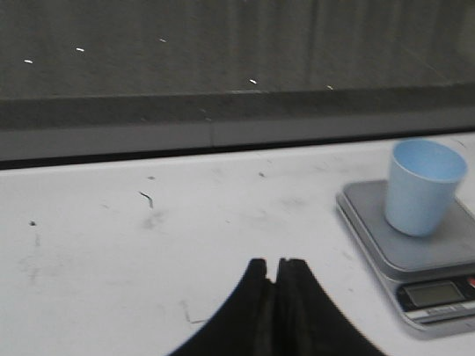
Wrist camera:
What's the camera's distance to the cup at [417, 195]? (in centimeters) 42.8 cm
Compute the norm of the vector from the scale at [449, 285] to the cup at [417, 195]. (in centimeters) 9.8 cm
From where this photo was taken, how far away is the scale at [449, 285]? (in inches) 17.3 in
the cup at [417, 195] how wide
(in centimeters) 6.7 cm
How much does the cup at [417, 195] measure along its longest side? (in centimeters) 10.2 cm
